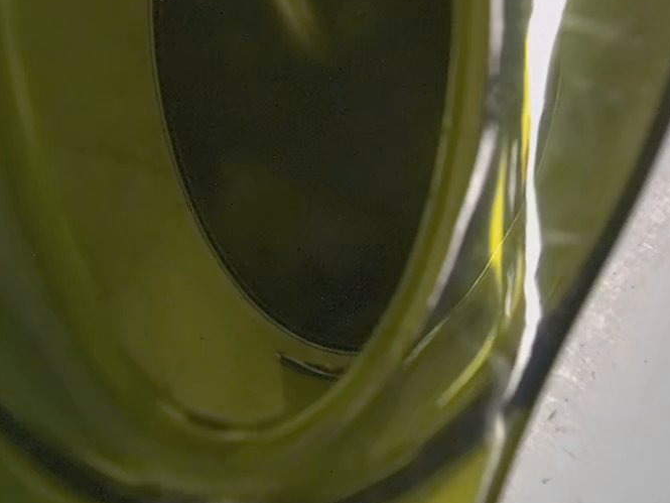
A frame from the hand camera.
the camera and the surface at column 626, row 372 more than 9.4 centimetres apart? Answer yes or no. yes
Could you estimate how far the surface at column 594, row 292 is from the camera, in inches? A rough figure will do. About 7 inches from the camera.
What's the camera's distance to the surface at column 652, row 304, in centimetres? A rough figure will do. About 19 centimetres.
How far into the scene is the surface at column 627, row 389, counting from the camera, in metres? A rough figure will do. 0.19 metres, roughly.
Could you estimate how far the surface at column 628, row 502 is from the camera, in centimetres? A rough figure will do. I'd estimate 20 centimetres.
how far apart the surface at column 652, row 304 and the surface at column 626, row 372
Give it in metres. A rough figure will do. roughly 0.02 metres
